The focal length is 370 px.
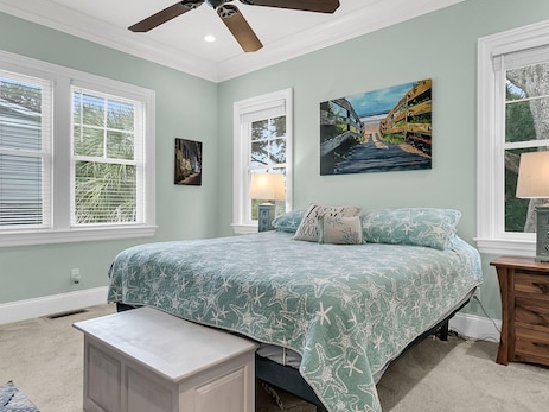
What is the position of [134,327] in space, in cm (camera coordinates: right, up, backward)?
(-68, -59, -183)

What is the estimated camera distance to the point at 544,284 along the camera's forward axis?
2228 millimetres

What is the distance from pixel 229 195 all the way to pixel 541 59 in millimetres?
3525

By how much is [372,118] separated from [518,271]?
6.01 feet

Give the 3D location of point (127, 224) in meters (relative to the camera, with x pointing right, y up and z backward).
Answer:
(-1.62, -0.21, -4.17)

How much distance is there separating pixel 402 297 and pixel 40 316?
10.8 ft

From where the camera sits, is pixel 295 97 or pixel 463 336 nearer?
pixel 463 336

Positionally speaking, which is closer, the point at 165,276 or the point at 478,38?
the point at 165,276

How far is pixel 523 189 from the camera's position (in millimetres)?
2336

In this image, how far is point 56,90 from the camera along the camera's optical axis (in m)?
3.62

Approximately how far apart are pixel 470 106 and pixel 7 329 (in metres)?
4.20

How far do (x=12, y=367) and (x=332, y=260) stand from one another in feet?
7.03

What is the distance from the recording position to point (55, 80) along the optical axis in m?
3.61

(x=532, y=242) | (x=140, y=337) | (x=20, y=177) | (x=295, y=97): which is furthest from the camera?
(x=295, y=97)

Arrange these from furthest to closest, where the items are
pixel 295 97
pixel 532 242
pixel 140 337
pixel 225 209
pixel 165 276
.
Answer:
pixel 225 209 → pixel 295 97 → pixel 532 242 → pixel 165 276 → pixel 140 337

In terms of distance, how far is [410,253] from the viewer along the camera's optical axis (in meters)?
2.27

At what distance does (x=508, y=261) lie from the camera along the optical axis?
2.42 meters

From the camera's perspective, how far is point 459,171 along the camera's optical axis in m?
3.01

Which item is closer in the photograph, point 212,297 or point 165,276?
point 212,297

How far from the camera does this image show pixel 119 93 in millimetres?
4081

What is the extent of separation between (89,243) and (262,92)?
2.58m

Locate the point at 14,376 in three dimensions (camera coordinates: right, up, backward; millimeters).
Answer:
(-1554, -1025, -2267)

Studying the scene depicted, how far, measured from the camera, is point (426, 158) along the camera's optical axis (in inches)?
125
